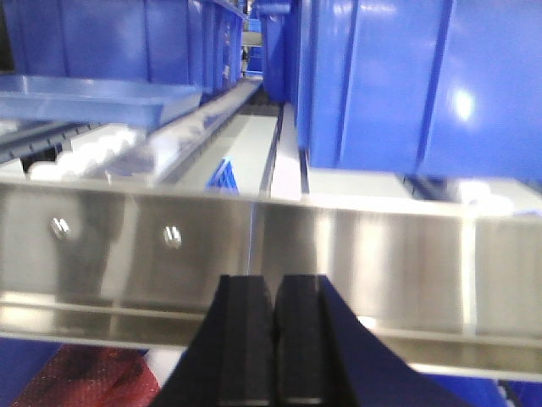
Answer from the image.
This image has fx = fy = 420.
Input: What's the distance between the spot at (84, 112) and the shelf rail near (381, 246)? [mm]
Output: approximately 358 millimetres
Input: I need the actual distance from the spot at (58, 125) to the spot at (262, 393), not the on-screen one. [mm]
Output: approximately 571 millimetres
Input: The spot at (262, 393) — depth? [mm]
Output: approximately 69 millimetres
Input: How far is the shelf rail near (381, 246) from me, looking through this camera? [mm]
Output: approximately 220 millimetres
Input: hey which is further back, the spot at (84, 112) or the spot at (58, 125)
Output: the spot at (58, 125)
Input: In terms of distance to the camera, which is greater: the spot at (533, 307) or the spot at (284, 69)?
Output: the spot at (284, 69)
